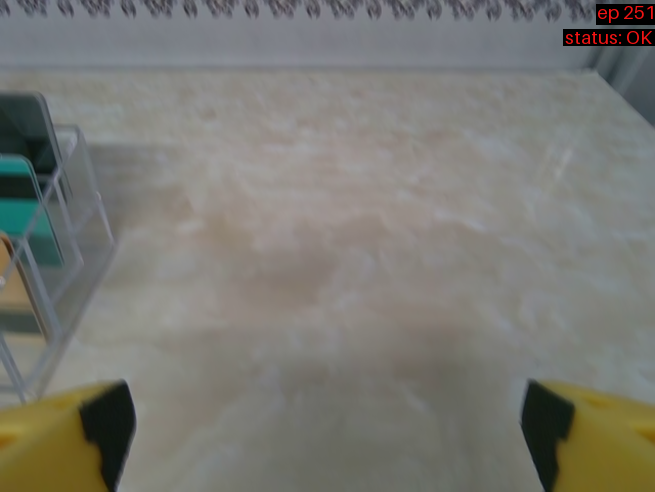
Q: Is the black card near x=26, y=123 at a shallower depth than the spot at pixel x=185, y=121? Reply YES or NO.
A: YES
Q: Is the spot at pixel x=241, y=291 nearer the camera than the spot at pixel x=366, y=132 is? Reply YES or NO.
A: YES
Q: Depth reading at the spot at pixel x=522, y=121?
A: 33.4 centimeters
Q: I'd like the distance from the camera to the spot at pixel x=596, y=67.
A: 41.4 centimeters
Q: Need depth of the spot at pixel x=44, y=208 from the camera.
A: 18.5 centimeters
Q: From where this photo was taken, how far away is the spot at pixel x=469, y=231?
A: 24.7 centimeters
